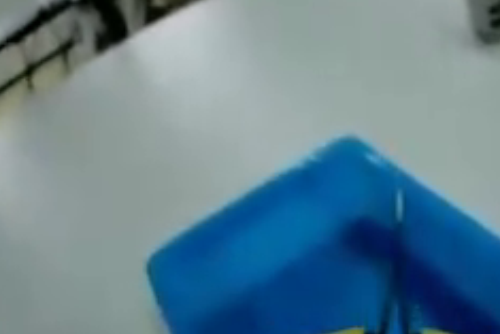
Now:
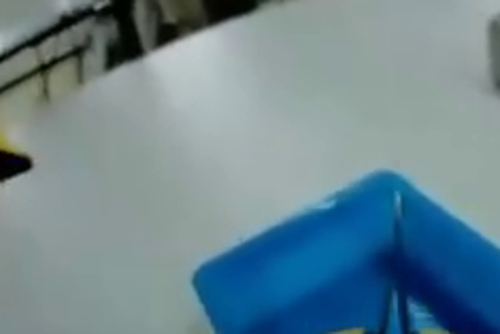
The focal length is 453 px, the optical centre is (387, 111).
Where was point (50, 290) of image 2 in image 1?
[33, 287]
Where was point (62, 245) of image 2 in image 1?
[44, 241]
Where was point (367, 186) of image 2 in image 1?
[330, 154]
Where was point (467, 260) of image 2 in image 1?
[438, 229]
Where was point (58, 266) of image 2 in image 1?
[40, 263]
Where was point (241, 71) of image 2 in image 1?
[218, 46]
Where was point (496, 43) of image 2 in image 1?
out of view
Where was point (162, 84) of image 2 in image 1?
[141, 67]
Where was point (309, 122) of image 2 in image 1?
[284, 91]
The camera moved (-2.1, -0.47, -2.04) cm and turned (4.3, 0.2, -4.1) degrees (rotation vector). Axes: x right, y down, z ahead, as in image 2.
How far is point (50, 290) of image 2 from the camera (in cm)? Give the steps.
Match in image 1: (33, 287)
Lens distortion: too large to triangulate
Estimated depth ≈ 25.0 cm
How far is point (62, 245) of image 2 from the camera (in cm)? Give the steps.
Match in image 1: (44, 241)
Lens distortion: too large to triangulate
Estimated depth ≈ 29.4 cm
